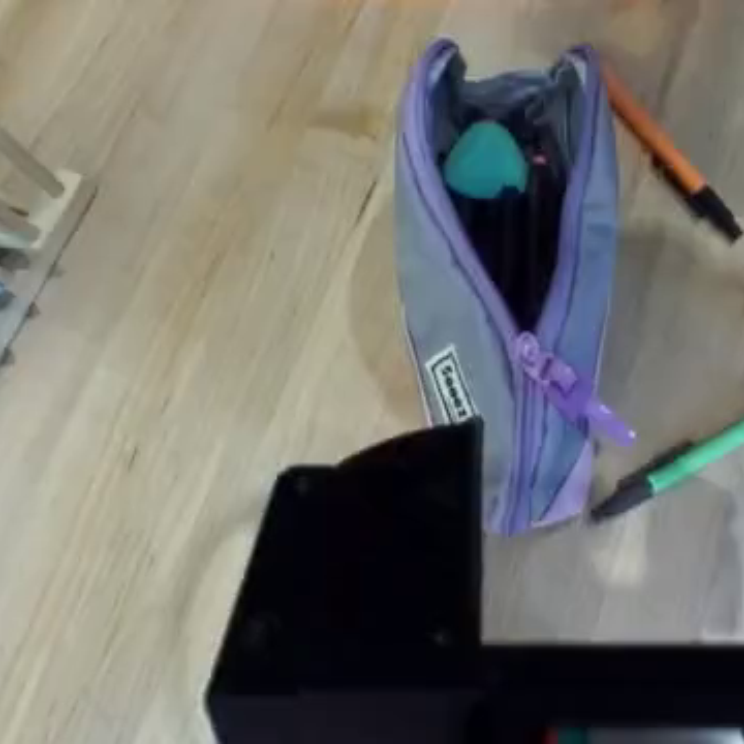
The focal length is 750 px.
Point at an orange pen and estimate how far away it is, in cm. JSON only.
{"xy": [687, 178], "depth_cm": 40.7}
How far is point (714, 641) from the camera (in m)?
0.36
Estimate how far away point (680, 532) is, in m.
0.37
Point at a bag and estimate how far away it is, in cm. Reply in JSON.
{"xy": [525, 358], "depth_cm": 29.7}
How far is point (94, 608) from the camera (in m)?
0.35
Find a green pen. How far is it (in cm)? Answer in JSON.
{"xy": [678, 466], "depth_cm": 37.0}
